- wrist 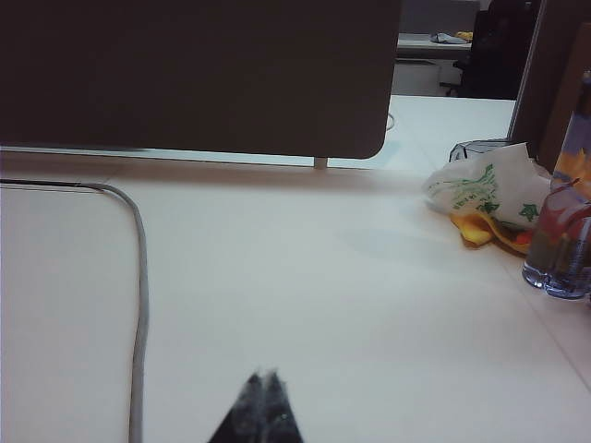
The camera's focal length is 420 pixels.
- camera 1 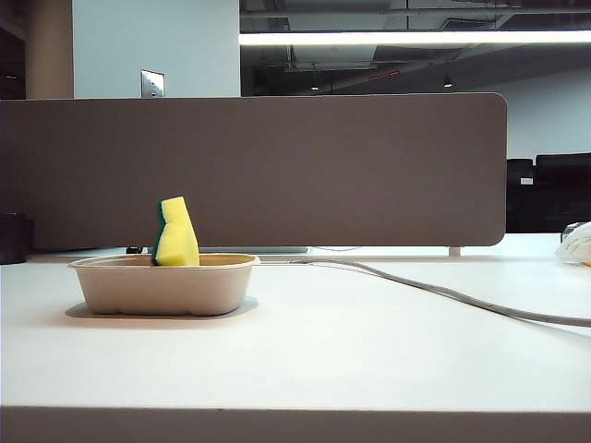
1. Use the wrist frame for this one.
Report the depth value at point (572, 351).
33.4 centimeters
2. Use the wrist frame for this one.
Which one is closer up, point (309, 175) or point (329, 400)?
point (329, 400)
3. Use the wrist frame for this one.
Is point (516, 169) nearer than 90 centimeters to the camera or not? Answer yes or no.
yes
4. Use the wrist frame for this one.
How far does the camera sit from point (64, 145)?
69.4 centimeters
